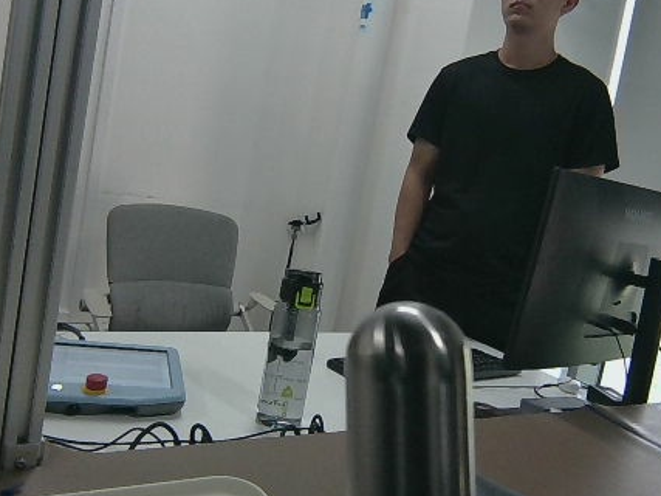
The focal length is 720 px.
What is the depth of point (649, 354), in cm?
121.7
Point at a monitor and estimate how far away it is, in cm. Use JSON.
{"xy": [602, 264], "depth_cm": 121.0}
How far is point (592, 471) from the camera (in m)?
0.848
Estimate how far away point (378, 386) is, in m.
0.118
